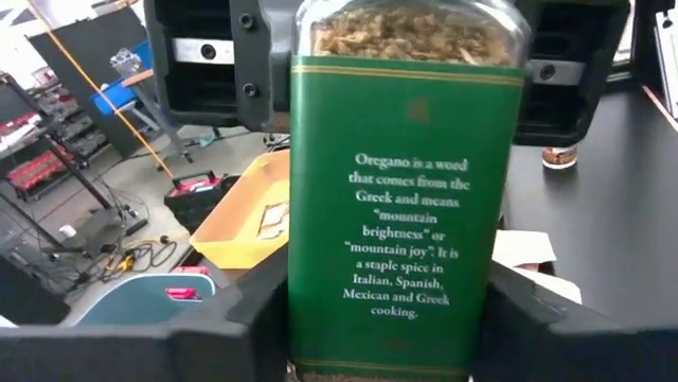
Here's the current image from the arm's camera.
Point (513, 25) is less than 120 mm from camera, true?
Yes
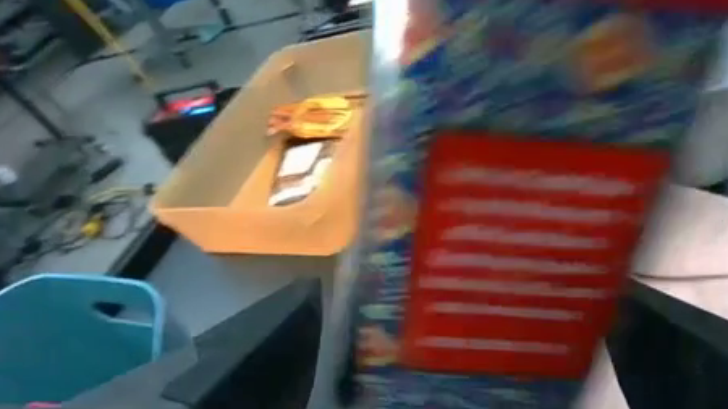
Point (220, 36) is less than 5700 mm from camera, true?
Yes
